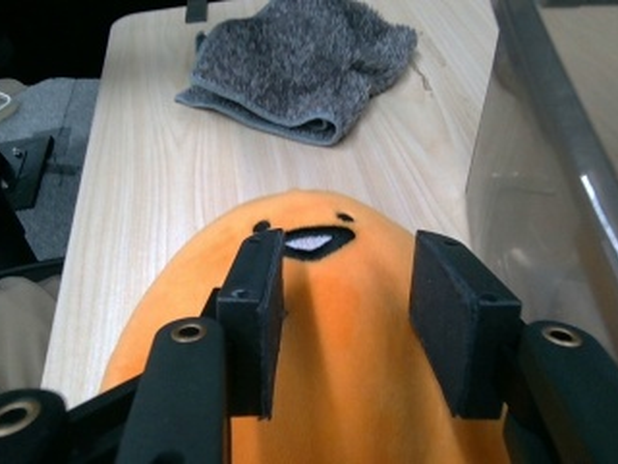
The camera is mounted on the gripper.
If I'm looking through this camera, how far away is point (379, 145) in cm? Answer in JSON.
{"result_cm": 29.3}

quick check: point (412, 95) or point (221, 188) closer to cam? Answer in JSON.
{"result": "point (221, 188)"}

What's the z-distance of point (161, 399) from the camera in cm? Answer in JSON.
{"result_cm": 5.2}

What is the depth value of point (122, 159) in cm? Answer in JSON.
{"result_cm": 29.8}

Compute the depth difference, point (335, 190) minus point (539, 173). (in cm) Answer in JSON.
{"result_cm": 14.0}

Please determine how far apart point (161, 399) and point (379, 145) are. (in cm) Answer in JSON.
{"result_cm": 26.3}

What's the distance between point (122, 159) and point (335, 190) in cm? Answer in JSON.
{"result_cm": 15.4}

